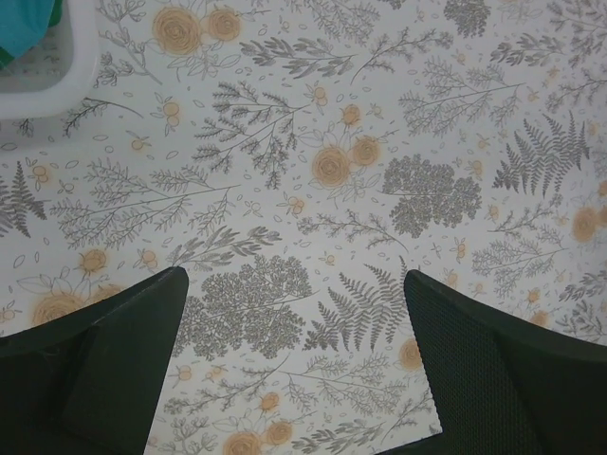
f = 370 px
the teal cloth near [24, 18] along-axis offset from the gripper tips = 0.17 meters
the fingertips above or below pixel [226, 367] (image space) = above
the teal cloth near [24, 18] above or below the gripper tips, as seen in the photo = above
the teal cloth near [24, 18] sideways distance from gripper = left 0.17 meters
